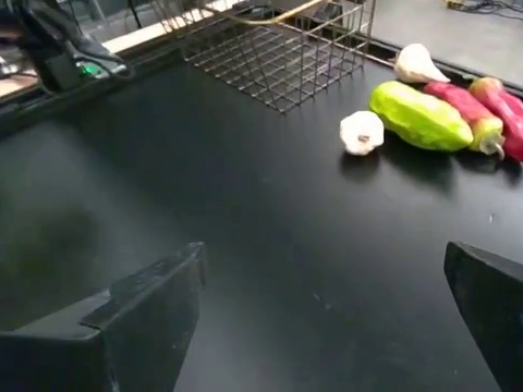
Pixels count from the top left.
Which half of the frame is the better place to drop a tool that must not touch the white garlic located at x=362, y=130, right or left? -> left
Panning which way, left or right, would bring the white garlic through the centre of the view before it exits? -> right
